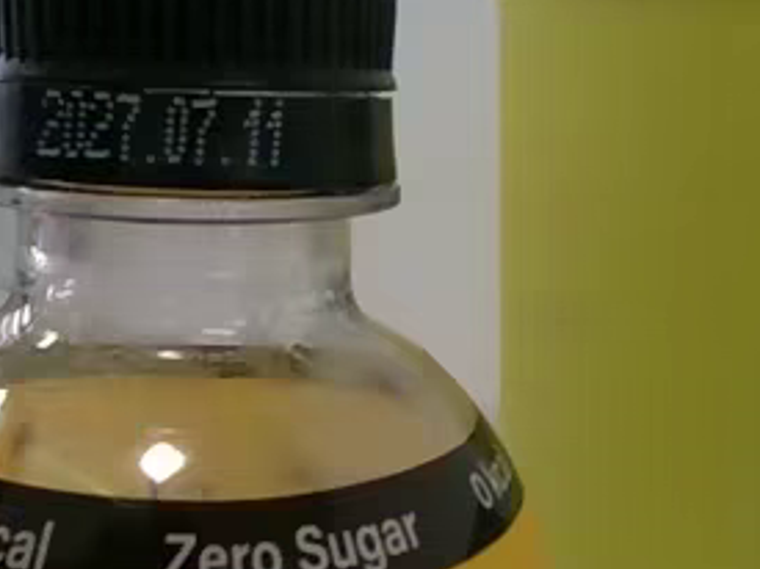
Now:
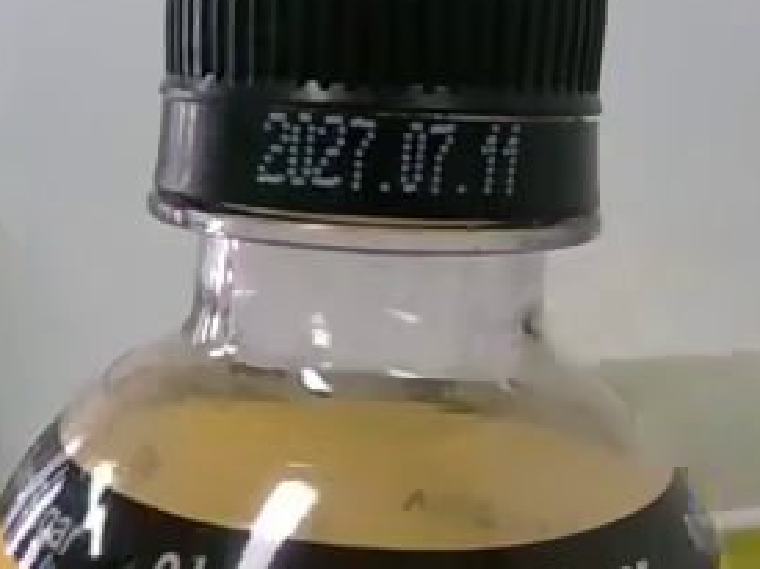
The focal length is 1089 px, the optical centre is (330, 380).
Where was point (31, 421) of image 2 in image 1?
hidden
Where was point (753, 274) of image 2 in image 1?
out of view
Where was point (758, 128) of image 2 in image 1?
out of view
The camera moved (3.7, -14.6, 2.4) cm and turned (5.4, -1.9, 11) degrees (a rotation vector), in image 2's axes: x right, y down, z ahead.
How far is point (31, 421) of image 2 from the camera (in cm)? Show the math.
In image 1: hidden, so can't triangulate
Estimated depth: about 78.5 cm
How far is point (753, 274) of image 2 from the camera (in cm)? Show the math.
In image 1: out of view, so can't triangulate
Estimated depth: about 43.7 cm
